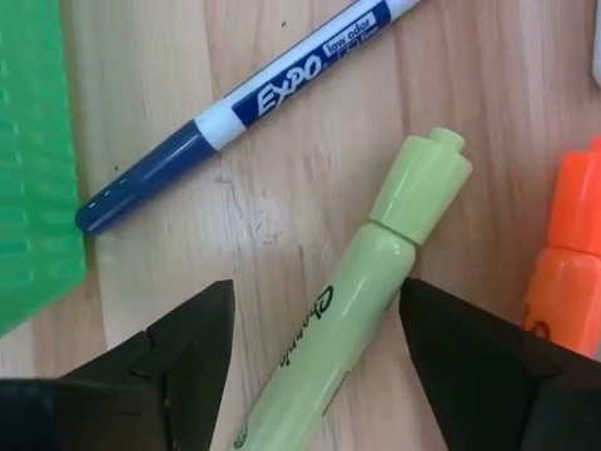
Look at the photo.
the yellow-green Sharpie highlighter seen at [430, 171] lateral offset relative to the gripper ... 1.0 inches to the right.
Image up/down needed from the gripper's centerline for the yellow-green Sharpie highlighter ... Up.
